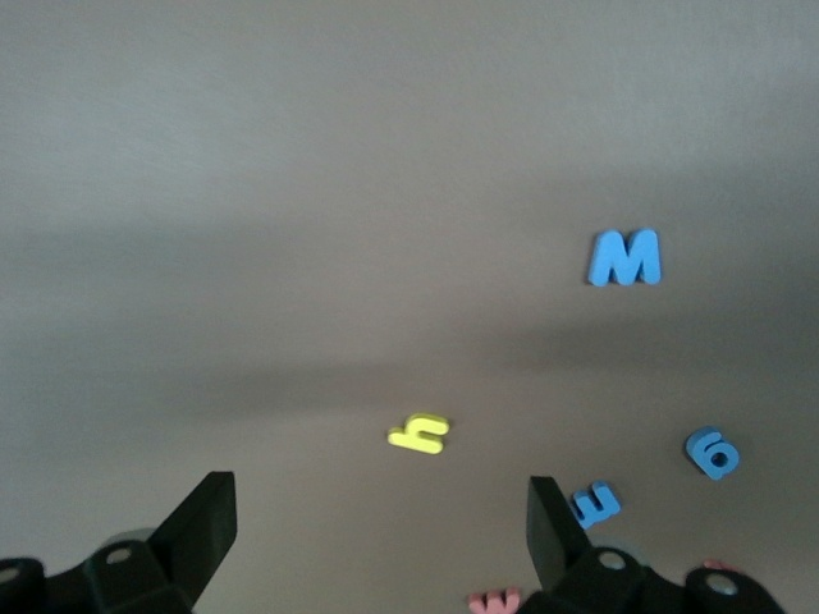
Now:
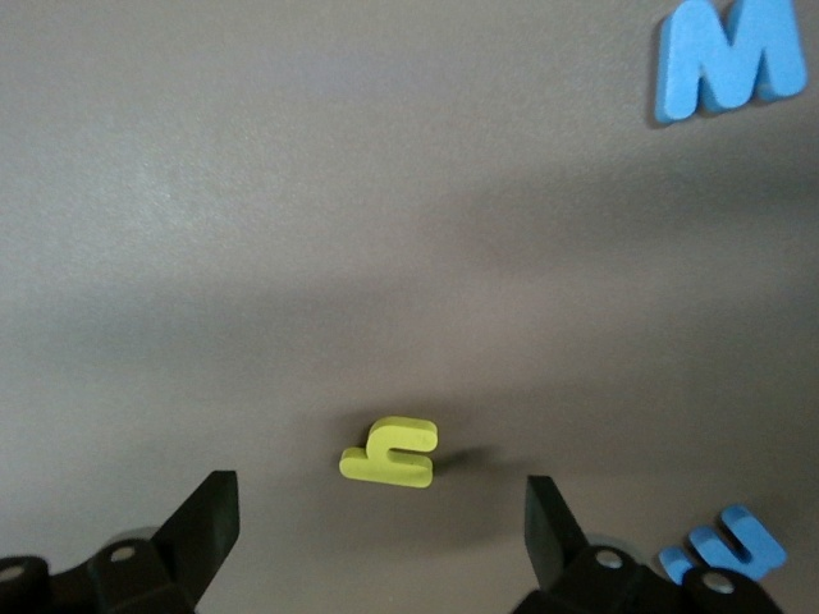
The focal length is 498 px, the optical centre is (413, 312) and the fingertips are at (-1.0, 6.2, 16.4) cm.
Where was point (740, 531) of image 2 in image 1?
[599, 493]
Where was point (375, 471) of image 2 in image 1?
[409, 442]
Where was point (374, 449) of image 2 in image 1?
[409, 430]
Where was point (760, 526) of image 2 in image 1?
[610, 492]
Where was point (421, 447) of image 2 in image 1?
[437, 431]
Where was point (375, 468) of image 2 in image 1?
[409, 441]
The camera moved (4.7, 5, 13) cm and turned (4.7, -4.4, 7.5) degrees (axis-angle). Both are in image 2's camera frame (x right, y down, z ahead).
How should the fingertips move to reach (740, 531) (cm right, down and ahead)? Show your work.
Match in image 1: (599, 493)
Lens distortion: small
With the camera's turn undone = (599, 493) rotated by (-4.7, 4.4, -7.5) degrees = (678, 517)
Shift in x = 678 - 740 = -62 px
Pixels from centre = 678 - 413 = 265 px
Depth = (focal length * move right - pixels from centre * move ahead) / shift = (498 * 4.7 - 265 * 13) / (-62) = (2340.6 - 3445) / (-62) = -1104.4 / (-62) = 17.8 cm
Right of the camera ~ 11.9 cm
Down from the camera ~ 7.9 cm
Offset = (right, down, depth) - fingertips = (11.9, 7.9, 17.8) - (-1.0, 6.2, 16.4) = (12.9, 1.7, 1.4) cm
Between the fingers? no
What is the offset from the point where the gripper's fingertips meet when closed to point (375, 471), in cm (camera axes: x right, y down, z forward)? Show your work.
Match in image 1: (409, 442)
Lens distortion: small
With the camera's turn undone = (409, 442) rotated by (-4.7, 4.4, -7.5) degrees = (468, 484)
Shift in x = 468 - 375 = 93 px
Pixels from centre = 468 - 413 = 55 px
Depth = (focal length * move right - pixels from centre * move ahead) / shift = (498 * 4.7 - 55 * 13) / 93 = (2340.6 - 715) / 93 = 1625.6 / 93 = 17.5 cm
Right of the camera = (x - centre x) * depth / focal length = (375 - 413) * 17.5 / 498 = -1.3 cm
Down from the camera = (y - centre y) * depth / focal length = (471 - 312) * 17.5 / 498 = 5.6 cm
Offset = (right, down, depth) - fingertips = (-1.3, 5.6, 17.5) - (-1.0, 6.2, 16.4) = (-0.3, -0.6, 1.1) cm
Between the fingers? maybe
